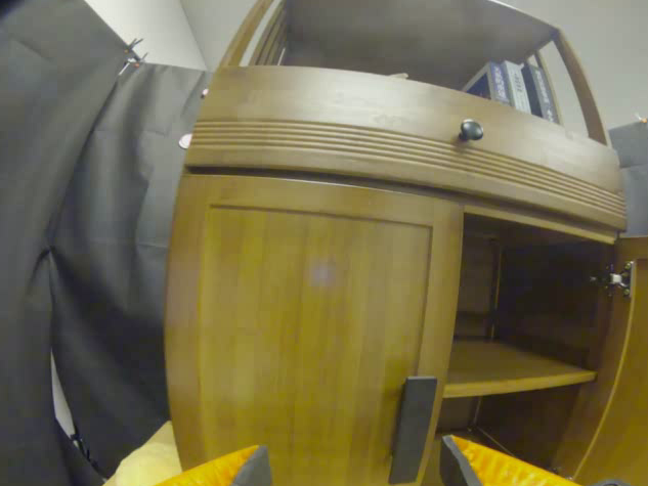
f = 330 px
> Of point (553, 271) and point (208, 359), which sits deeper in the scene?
Point (553, 271).
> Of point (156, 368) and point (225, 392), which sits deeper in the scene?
Point (156, 368).
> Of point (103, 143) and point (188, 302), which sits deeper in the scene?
Point (103, 143).
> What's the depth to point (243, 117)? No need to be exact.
Around 32 cm.
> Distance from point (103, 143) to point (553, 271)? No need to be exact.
Around 122 cm.
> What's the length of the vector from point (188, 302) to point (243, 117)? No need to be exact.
Around 22 cm.
